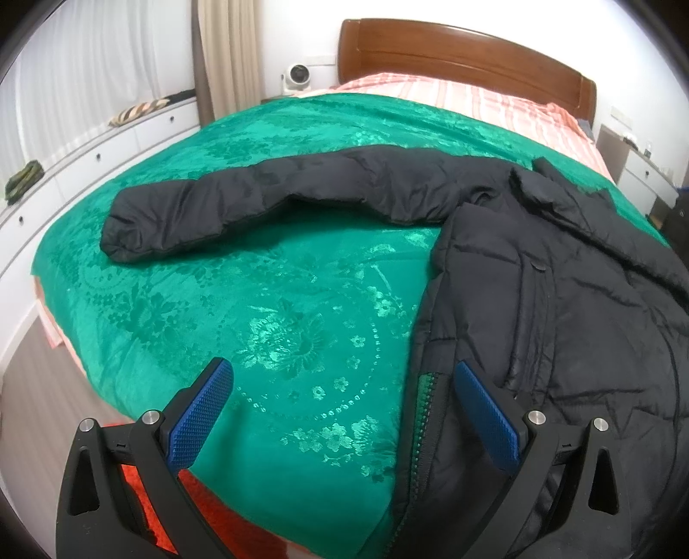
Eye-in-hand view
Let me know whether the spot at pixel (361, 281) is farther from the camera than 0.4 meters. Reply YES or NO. NO
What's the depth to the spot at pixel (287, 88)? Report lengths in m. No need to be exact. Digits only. 1.50
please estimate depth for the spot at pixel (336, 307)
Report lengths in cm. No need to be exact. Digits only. 16
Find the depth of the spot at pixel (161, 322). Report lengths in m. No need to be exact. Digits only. 0.15
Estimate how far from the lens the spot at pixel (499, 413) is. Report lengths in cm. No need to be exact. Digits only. 7
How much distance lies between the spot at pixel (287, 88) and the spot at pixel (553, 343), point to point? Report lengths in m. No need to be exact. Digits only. 2.09
